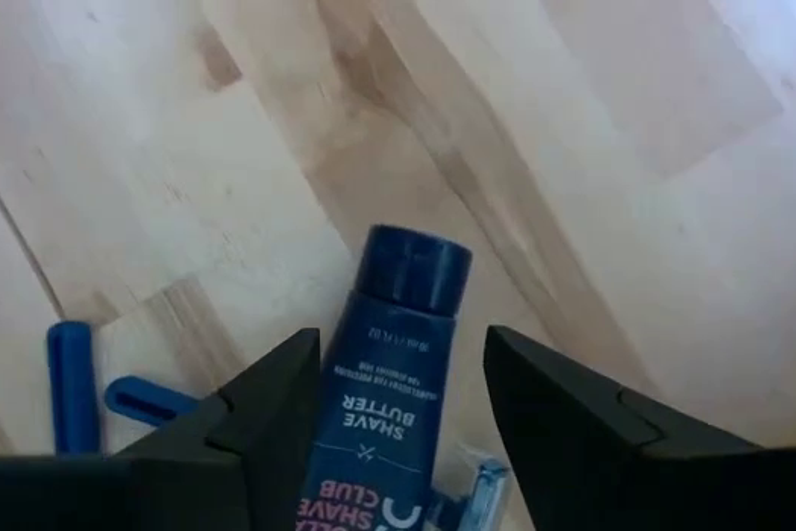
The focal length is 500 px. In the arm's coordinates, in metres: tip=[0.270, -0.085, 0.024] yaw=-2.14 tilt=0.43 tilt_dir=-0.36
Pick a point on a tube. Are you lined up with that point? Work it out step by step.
Tube: at (363, 501)
Going straight down, the gripper lands at: (413, 348)
Error right in the image ≈ -0.011 m
Error up in the image ≈ -0.033 m
Image right, in the arm's axes = (cos(yaw), sin(yaw)) = (cos(-2.14), sin(-2.14)) = (-0.539, -0.842)
Image up, in the arm's axes = (-sin(yaw), cos(yaw)) = (0.842, -0.539)
Move = error right × image right + error up × image up = -0.011 × (-0.539, -0.842) + (-0.033) × (0.842, -0.539) = (-0.022, 0.027) m
Goal = tip + move = (0.270, -0.085) + (-0.022, 0.027) = (0.248, -0.058) m
Distance to move = √((-0.022)² + 0.027²) = 0.035 m
Lined up (within 0.02 m)? 0.035 ≥ 0.02, so no
